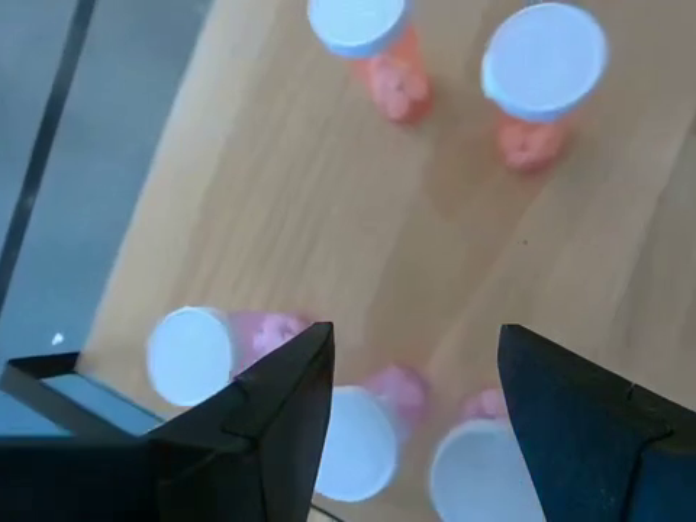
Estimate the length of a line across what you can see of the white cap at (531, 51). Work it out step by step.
True size ~ 2.6 cm
Edges: (500, 27), (588, 94)
Apparent size = sqrt((588 - 500)**2 + (94 - 27)**2) = 111 px
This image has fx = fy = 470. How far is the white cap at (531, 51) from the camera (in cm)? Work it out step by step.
Depth = focal length * true size / apparent size = 470 * 2.6 / 111 = 11.0 cm
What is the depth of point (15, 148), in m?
1.537
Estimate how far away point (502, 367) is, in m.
0.106
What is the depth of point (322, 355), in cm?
8.7
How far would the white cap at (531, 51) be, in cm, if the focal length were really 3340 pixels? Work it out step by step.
Depth = focal length * true size / apparent size = 3340 * 2.6 / 111 = 78.2 cm
